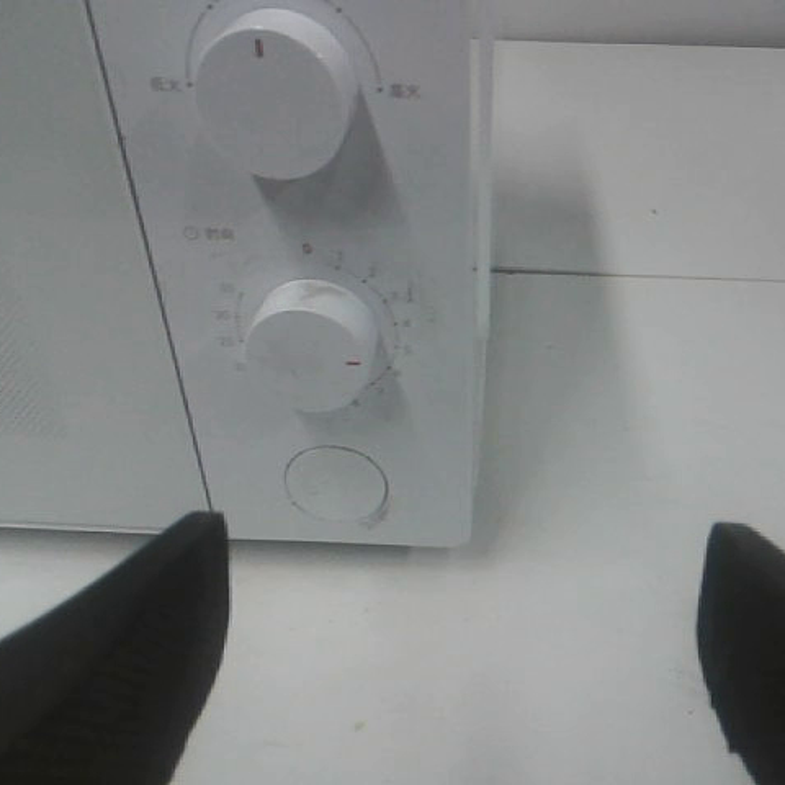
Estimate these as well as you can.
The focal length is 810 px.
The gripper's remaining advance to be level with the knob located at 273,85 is 10 cm.
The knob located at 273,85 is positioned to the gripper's left.
